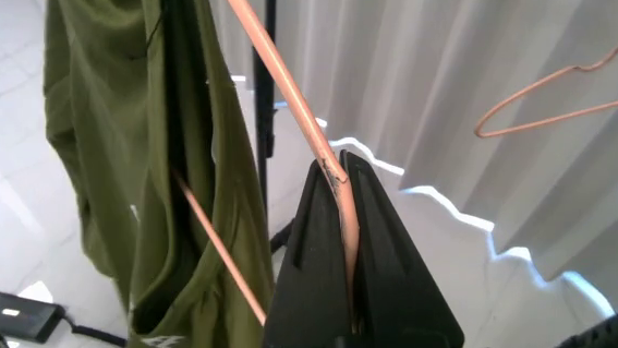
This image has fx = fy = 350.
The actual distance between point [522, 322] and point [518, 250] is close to 26.8 cm.
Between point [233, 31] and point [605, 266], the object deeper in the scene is point [233, 31].
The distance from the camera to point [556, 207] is 110.0 cm.
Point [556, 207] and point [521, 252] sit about 26.3 cm from each other.
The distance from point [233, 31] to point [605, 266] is 175.0 cm.
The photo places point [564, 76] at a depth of 93.9 cm.
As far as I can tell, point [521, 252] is 128.8 cm from the camera.
